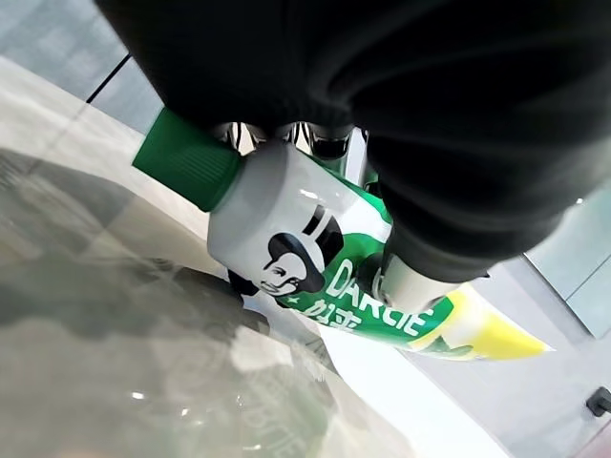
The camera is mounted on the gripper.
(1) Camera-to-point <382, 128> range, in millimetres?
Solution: Close to 63 millimetres.
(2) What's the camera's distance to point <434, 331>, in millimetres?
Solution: Roughly 168 millimetres.
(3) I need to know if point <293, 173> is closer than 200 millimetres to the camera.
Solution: yes
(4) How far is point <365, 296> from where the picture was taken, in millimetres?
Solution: 149 millimetres from the camera.
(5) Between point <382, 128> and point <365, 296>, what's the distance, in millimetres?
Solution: They're about 100 millimetres apart.
